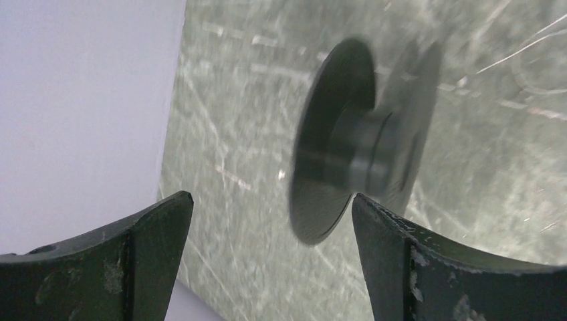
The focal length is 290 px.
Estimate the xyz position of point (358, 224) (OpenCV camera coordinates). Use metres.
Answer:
(0.035, 0.029, 0.133)

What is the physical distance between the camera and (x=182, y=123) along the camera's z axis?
542mm

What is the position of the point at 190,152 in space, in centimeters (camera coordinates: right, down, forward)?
(-17.4, -1.9, 54.3)

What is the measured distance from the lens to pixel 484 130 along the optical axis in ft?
0.996

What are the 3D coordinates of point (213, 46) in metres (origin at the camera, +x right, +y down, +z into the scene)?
(-0.115, -0.193, 0.479)

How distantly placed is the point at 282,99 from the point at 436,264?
1.242 ft

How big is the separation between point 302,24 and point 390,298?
37.9 cm

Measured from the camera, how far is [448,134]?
32.1 centimetres

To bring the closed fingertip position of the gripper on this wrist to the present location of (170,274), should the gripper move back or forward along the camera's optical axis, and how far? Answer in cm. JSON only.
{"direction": "back", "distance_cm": 2.8}

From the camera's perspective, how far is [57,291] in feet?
0.199

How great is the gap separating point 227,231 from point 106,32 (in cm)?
36.9

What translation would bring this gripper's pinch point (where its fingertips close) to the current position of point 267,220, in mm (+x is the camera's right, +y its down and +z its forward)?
(-18, 77, 320)

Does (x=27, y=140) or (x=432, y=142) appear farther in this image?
(x=27, y=140)

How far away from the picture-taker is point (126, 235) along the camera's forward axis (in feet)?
0.289

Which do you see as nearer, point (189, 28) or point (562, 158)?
point (562, 158)

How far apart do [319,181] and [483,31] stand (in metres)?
0.235

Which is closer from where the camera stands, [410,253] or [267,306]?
[410,253]

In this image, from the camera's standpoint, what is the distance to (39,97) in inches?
15.42

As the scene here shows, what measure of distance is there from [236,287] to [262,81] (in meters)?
0.367

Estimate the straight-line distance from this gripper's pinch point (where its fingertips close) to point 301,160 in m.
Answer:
0.067

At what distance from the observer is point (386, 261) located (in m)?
0.098

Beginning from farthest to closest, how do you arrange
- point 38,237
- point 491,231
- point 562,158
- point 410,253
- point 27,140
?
1. point 38,237
2. point 27,140
3. point 491,231
4. point 562,158
5. point 410,253

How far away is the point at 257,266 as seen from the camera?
0.494 m

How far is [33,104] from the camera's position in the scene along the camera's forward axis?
0.388 m

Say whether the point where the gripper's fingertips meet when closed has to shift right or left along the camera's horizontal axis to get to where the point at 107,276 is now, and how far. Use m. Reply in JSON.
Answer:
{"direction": "left", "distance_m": 0.042}

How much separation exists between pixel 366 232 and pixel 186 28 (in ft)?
1.669

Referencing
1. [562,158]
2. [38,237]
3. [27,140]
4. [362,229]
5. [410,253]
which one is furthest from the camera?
[38,237]
